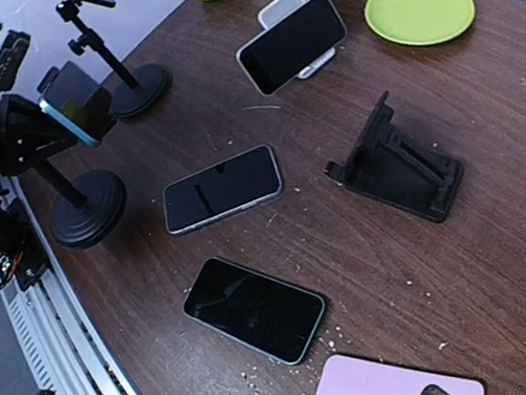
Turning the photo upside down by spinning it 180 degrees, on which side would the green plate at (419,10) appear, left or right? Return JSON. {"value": "left"}
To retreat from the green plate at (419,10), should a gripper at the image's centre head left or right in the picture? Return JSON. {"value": "left"}
